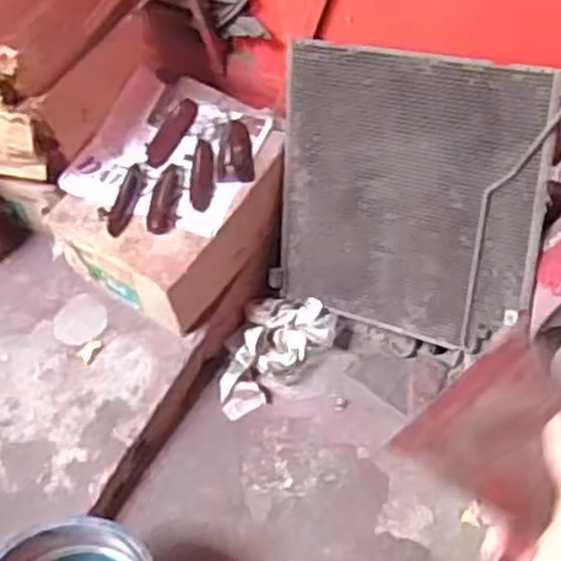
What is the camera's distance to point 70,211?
4.976 ft

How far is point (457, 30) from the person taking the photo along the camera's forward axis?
1.33 m

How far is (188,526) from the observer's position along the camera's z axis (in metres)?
1.48

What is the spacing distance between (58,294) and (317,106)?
24.93 inches

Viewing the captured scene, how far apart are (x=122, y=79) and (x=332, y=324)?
611 millimetres

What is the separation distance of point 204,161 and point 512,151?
56.7 cm

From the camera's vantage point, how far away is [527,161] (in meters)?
1.27

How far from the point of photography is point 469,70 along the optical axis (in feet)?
4.20

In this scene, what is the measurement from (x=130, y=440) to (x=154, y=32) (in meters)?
0.75

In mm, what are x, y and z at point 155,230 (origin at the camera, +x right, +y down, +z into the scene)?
(-222, -89, 1486)

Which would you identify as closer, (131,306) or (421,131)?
(421,131)

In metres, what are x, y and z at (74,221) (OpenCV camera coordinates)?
(-0.369, -0.105, 1.513)

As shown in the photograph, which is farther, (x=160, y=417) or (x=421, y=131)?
(x=160, y=417)

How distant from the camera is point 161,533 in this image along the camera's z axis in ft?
4.85

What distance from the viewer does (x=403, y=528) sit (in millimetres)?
1435

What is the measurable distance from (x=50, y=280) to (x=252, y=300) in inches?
15.75

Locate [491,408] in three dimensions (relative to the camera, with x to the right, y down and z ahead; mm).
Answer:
(131, 79, 488)

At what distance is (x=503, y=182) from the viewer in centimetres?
131.5

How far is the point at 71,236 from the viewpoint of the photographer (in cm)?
152.6

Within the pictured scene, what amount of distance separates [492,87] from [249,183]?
0.49 metres

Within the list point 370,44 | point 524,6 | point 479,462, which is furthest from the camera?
point 370,44

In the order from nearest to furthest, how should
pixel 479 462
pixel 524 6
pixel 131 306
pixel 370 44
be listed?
pixel 479 462
pixel 524 6
pixel 370 44
pixel 131 306

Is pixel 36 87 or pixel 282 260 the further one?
pixel 282 260
